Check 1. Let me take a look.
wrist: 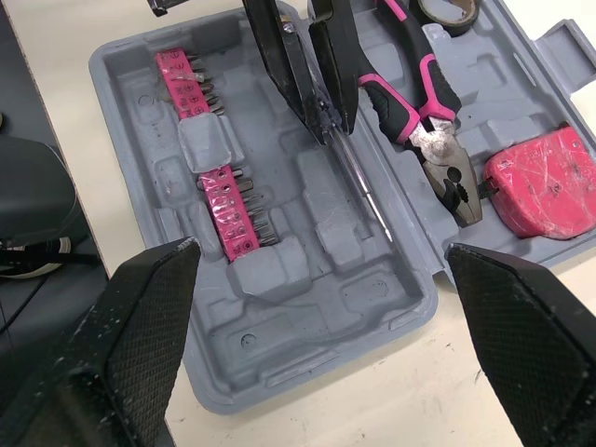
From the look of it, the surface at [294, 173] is 19.4 cm from the camera.
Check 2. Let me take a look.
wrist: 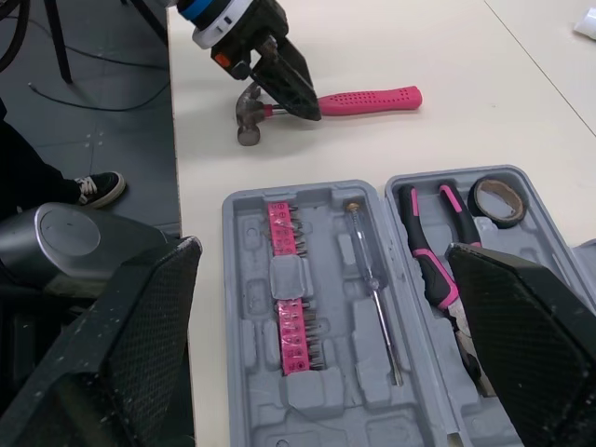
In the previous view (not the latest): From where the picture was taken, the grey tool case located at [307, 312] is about 17.7 cm away.
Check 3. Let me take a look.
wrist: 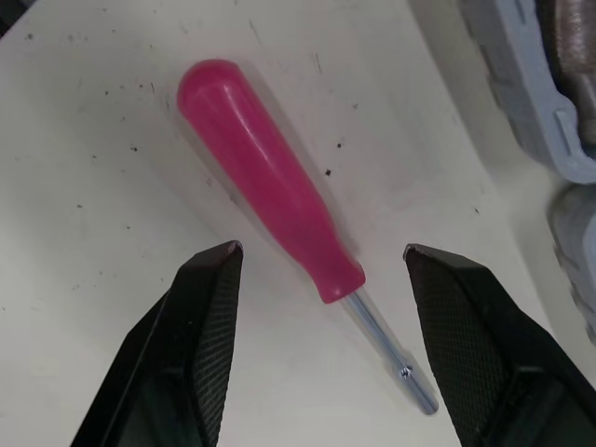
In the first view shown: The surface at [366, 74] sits 20.8 cm from the camera.
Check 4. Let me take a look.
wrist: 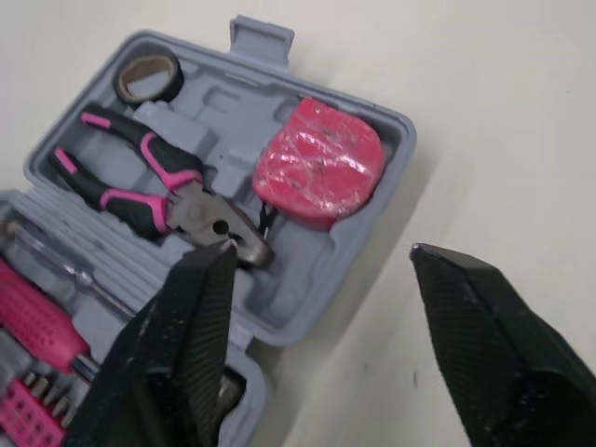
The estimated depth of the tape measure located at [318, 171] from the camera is 16.9 cm.
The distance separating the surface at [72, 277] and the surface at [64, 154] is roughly 6.9 cm.
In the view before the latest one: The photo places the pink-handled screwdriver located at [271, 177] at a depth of 10.4 cm.
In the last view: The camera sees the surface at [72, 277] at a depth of 19.1 cm.
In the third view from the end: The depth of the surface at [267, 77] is 29.6 cm.
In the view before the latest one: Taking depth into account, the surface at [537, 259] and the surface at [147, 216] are 14.2 cm apart.
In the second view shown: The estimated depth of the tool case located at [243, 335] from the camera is 23.8 cm.
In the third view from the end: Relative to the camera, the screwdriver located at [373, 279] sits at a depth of 25.7 cm.
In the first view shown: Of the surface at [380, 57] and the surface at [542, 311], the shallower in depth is the surface at [542, 311].
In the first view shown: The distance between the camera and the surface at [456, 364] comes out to 18.3 cm.
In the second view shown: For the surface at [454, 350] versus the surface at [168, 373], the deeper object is the surface at [454, 350].
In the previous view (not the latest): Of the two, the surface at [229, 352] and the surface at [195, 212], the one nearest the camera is the surface at [229, 352].
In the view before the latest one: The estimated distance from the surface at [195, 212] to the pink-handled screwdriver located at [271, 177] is 3.1 cm.
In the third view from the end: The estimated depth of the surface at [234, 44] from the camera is 27.9 cm.
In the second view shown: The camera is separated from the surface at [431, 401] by 21.5 cm.
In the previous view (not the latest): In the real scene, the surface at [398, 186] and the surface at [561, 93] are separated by 5.1 cm, point to point.
